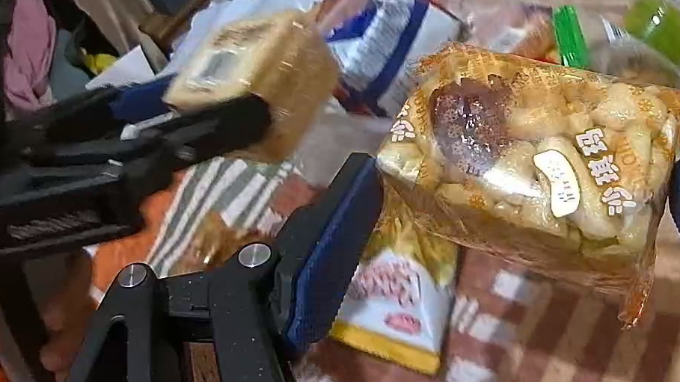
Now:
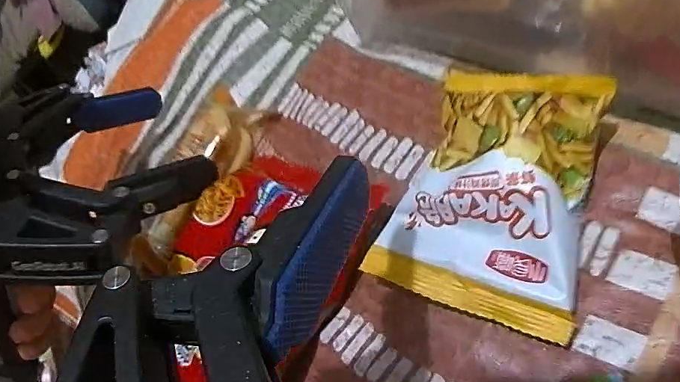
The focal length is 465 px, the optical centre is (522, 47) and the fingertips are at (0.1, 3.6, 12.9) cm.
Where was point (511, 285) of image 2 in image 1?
[400, 336]
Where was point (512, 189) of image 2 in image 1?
[396, 273]
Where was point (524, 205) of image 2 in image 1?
[404, 284]
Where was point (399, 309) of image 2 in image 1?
[337, 357]
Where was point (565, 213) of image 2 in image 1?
[433, 289]
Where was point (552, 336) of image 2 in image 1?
[425, 369]
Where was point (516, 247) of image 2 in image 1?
[402, 311]
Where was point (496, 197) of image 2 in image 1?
[387, 279]
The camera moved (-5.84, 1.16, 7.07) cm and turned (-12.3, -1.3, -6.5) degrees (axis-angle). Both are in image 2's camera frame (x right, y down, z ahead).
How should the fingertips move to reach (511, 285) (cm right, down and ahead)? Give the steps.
Same point in image 1: (400, 336)
Lens distortion: too large to triangulate
Depth by eye: about 12.2 cm
Right of the camera: about -0.3 cm
Down from the camera: about 6.9 cm
From the fingertips = (right, down, depth) - fingertips = (-0.3, 6.9, 12.2) - (0.1, 3.6, 12.9) = (-0.4, 3.3, -0.7) cm
Between the fingers? no
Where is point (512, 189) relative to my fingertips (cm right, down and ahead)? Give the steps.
Same point in image 1: (396, 273)
Lens distortion: too large to triangulate
Depth by eye: about 13.5 cm
Right of the camera: about -0.3 cm
Down from the camera: about 4.3 cm
From the fingertips = (right, down, depth) - fingertips = (-0.3, 4.3, 13.5) - (0.1, 3.6, 12.9) = (-0.4, 0.7, 0.6) cm
Between the fingers? yes
